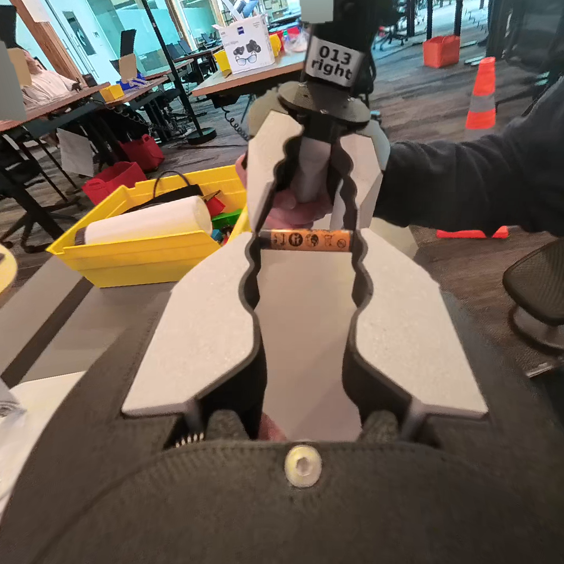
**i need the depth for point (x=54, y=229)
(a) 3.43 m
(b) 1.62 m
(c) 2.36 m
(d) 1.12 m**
c

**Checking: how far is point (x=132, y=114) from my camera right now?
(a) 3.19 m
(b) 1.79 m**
a

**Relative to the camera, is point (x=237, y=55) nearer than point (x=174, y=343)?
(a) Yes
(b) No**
b

